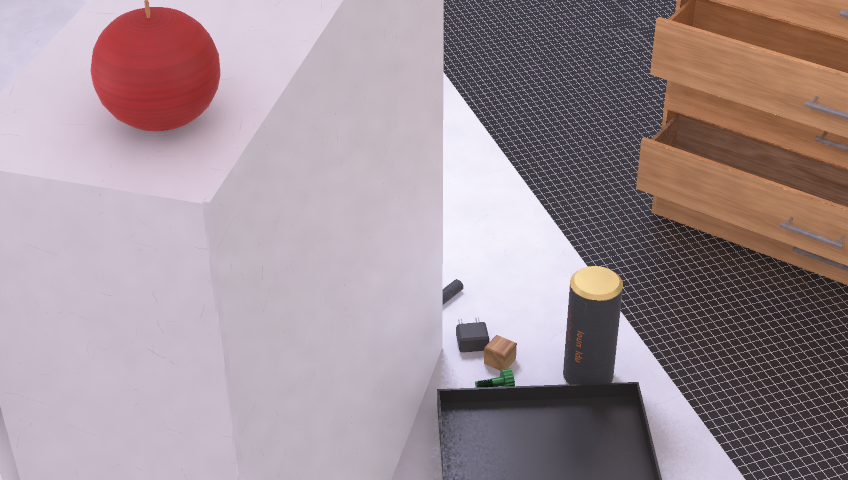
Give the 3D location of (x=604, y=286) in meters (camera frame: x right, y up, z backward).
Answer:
(0.180, -0.046, -1.383)

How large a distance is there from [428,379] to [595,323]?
19.3cm

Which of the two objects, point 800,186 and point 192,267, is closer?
point 192,267

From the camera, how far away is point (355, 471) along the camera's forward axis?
3.966ft

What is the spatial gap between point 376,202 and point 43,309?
34.6 centimetres

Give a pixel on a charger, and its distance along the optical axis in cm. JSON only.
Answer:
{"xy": [472, 336], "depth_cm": 149.4}

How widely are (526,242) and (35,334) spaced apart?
2.848ft

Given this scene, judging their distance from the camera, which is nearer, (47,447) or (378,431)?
(47,447)

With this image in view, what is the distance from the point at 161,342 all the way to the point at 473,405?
25.08 inches

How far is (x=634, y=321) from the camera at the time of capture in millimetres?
2939

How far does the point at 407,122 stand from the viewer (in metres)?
1.192

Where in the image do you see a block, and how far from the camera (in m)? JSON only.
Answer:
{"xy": [500, 353], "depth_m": 1.467}

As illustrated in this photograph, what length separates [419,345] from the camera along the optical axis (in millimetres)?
1391

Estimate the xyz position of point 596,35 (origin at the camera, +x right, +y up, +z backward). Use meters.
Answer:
(0.485, 0.574, -3.898)

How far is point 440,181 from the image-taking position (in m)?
1.364

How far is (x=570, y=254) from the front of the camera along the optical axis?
1639 millimetres

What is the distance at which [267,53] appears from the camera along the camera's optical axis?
89.8 centimetres

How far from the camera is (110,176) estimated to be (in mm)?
790

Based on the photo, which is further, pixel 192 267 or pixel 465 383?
pixel 465 383
